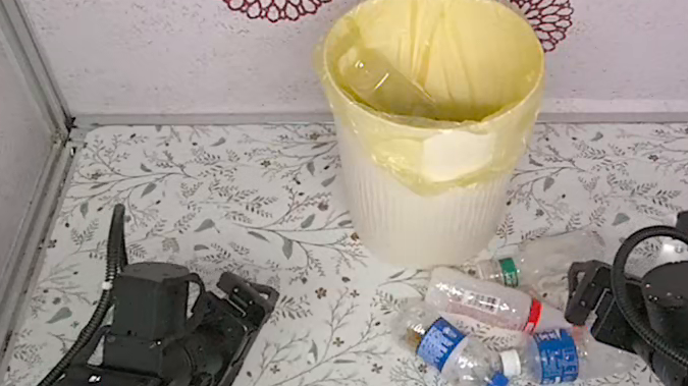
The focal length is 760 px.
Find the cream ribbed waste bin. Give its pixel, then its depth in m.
(379, 211), 1.108 m
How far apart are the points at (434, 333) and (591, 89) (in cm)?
55.2
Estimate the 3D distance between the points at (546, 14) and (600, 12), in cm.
8.0
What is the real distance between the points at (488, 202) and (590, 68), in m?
0.390
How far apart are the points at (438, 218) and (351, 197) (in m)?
0.159
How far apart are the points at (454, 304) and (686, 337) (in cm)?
40.3
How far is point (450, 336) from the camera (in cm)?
92.3
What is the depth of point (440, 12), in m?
0.996
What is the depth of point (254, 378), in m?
0.949
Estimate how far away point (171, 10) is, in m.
1.120
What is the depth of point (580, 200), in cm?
114.1
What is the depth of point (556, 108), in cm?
128.2
